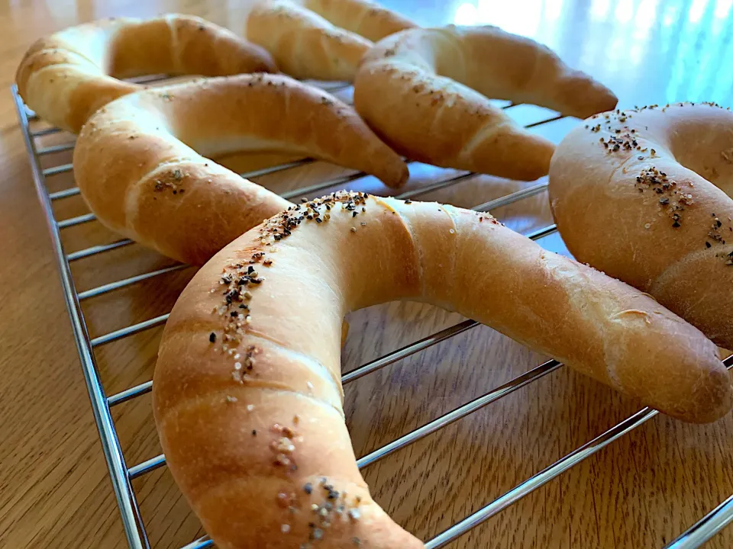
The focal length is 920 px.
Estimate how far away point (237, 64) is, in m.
0.506
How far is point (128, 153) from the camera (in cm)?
38.2
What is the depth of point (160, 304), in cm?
38.2
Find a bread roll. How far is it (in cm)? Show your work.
Position in the image: (198, 126)
Opposite edges: (79, 184), (365, 124)
Apparent size = sqrt((365 - 79)^2 + (184 - 124)^2) = 292 px
Physical size: about 12.5 cm
Depth = focal length * physical size / apparent size = 920 * 12.5 / 292 = 39.4 cm
